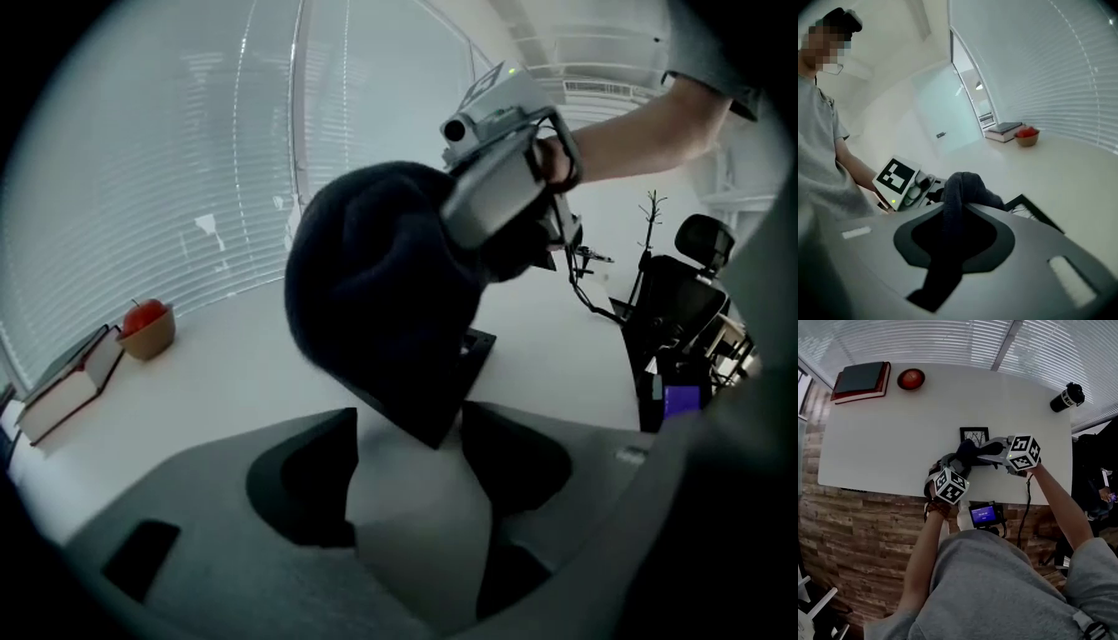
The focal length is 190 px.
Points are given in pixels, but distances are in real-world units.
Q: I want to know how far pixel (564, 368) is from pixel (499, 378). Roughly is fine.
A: 0.08 m.
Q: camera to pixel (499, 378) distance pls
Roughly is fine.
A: 0.15 m.
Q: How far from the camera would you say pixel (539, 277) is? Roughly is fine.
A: 0.41 m.
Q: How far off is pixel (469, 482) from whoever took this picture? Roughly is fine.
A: 0.08 m.
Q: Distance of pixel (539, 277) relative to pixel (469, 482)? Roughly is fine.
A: 0.49 m.
